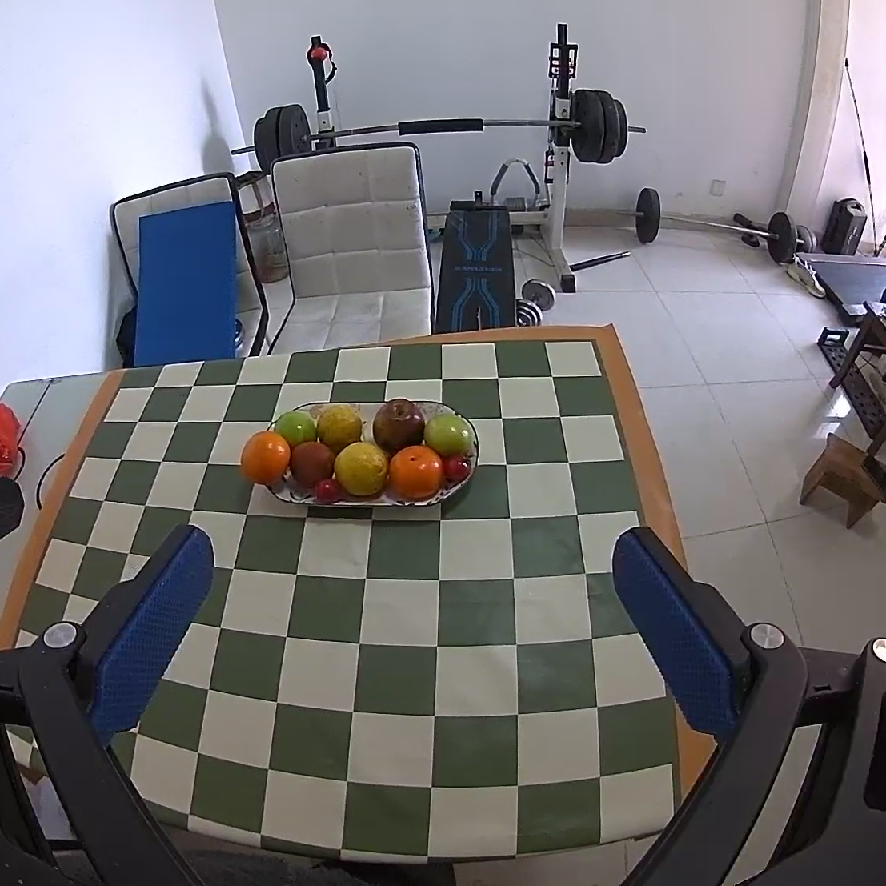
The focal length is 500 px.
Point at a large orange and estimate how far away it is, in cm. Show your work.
Location: (265, 454)
Endpoints: (256, 482), (273, 432)
Size in the image = √((273 − 256)² + (482 − 432)²) = 53 px
Physical size ≈ 6.0 cm
Depth = focal length × physical size ÷ size in the image = 500 × 6.0 ÷ 53 = 56.6 cm
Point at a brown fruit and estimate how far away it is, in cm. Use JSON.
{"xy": [310, 458], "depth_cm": 55.1}
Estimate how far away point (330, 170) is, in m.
1.167
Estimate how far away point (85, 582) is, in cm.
50.3
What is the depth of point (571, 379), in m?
0.676
